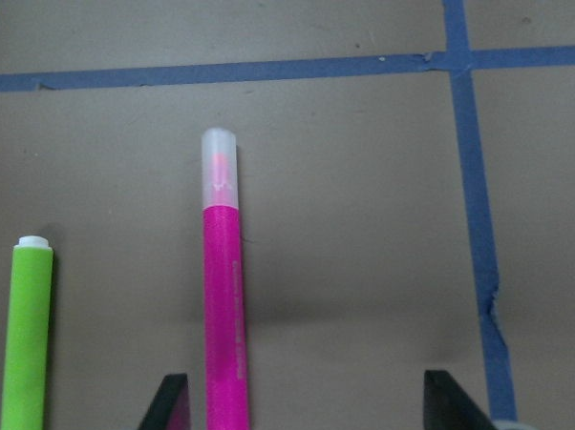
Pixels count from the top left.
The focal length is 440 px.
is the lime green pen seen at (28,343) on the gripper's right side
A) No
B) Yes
A
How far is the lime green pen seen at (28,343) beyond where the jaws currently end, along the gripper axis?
0.022 m.
